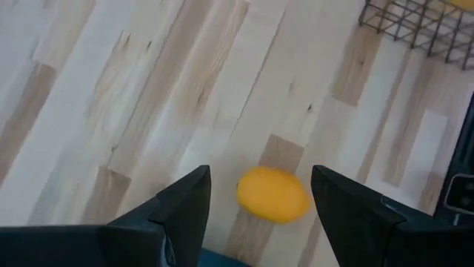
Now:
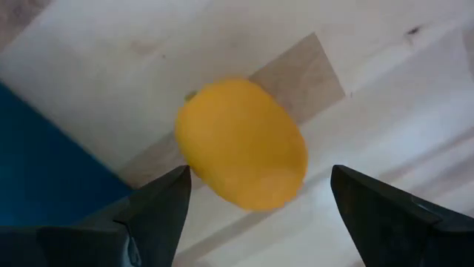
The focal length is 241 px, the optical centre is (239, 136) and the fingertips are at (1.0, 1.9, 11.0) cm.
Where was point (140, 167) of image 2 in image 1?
[233, 244]
